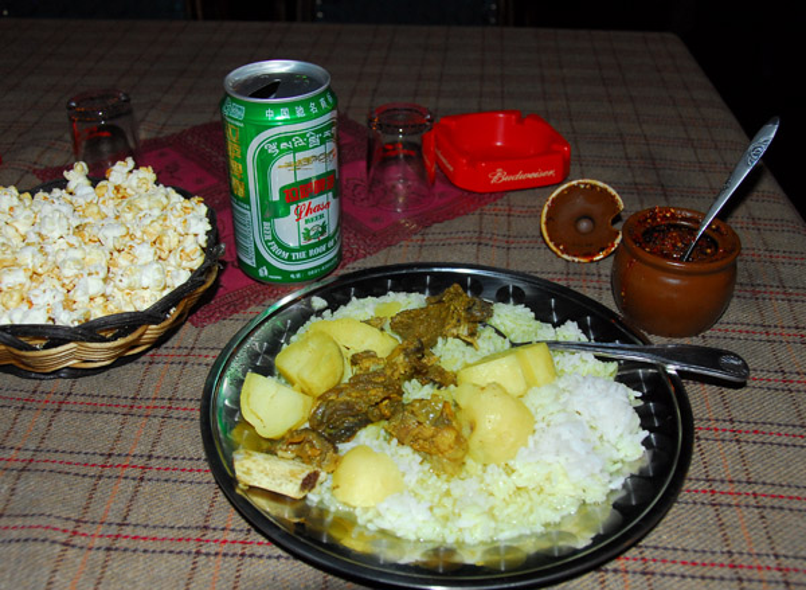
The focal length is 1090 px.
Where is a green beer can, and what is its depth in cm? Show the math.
Location: (282, 171)
Edges: (274, 61), (290, 281)
Span in pixels = sqrt((290 - 274)^2 + (281 - 61)^2) = 221 px
Actual span: about 12.5 cm
Distance = focal length * actual span / span in pixels = 1090 * 12.5 / 221 = 61.7 cm
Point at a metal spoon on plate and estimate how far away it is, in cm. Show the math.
Location: (658, 355)
Edges: (489, 325), (747, 368)
Span in pixels = sqrt((747 - 489)^2 + (368 - 325)^2) = 262 px
Actual span: about 13.5 cm
Distance = focal length * actual span / span in pixels = 1090 * 13.5 / 262 = 56.2 cm
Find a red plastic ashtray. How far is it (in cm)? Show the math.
Location: (497, 151)
Edges: (423, 147), (570, 156)
Span in pixels = sqrt((570 - 423)^2 + (156 - 147)^2) = 147 px
Actual span: about 10.4 cm
Distance = focal length * actual span / span in pixels = 1090 * 10.4 / 147 = 77.1 cm
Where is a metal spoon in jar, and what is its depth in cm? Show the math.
Location: (736, 176)
Edges: (683, 260), (777, 117)
Span in pixels = sqrt((777 - 683)^2 + (260 - 117)^2) = 171 px
Actual span: about 9.4 cm
Distance = focal length * actual span / span in pixels = 1090 * 9.4 / 171 = 59.9 cm
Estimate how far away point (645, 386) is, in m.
0.566
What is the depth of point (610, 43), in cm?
101.0
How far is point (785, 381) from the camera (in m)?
0.596
